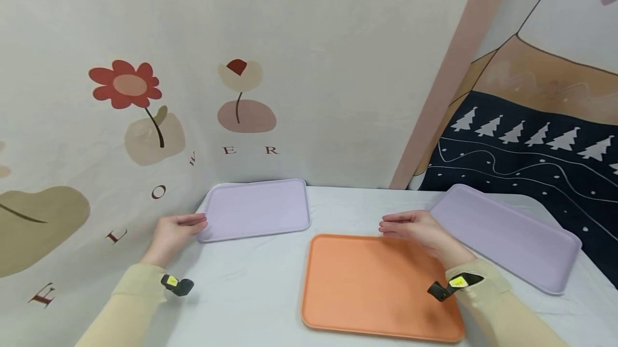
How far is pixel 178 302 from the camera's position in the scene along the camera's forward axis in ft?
1.564

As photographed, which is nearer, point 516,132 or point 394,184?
point 516,132

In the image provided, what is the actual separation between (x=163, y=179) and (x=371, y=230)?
0.524 metres

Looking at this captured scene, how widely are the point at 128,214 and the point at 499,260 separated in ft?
2.604

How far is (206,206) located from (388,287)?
532mm

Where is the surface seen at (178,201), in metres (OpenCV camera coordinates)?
(-0.350, 0.081, 0.573)

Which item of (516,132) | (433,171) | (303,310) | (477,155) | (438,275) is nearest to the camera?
(303,310)

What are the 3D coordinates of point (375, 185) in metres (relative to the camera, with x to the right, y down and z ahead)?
(0.182, 0.043, 0.721)

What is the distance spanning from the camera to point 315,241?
56.2cm

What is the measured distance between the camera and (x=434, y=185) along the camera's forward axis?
0.721 metres

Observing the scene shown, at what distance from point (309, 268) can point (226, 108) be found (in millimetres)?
466

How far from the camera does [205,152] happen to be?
645mm

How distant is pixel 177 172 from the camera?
1.835ft

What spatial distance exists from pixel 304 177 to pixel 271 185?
11.1 centimetres

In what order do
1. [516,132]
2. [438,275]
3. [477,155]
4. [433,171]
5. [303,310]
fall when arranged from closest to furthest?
[303,310] → [438,275] → [516,132] → [477,155] → [433,171]

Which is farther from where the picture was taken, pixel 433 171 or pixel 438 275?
pixel 433 171

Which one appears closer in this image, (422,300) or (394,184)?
(422,300)

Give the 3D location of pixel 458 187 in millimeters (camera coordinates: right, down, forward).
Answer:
(420, 50, 681)

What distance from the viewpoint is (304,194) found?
2.317 feet

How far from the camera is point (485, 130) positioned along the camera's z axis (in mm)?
569

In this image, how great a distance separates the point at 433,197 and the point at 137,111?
0.761 m

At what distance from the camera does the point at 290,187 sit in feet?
2.379

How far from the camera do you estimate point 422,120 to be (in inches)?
21.14
